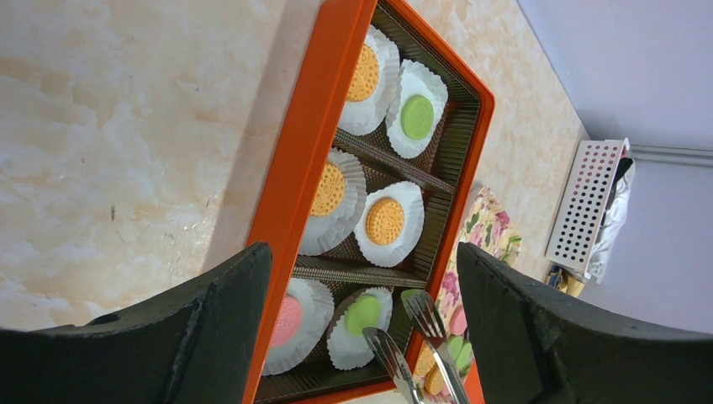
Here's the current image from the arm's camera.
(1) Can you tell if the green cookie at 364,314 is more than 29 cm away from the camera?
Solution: yes
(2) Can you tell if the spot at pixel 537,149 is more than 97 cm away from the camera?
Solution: no
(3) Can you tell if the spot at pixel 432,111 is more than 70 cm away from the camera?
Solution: no
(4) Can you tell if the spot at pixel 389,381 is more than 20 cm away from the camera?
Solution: yes
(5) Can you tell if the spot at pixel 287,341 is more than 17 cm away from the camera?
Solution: yes
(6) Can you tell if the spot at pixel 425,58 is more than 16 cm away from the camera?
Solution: yes
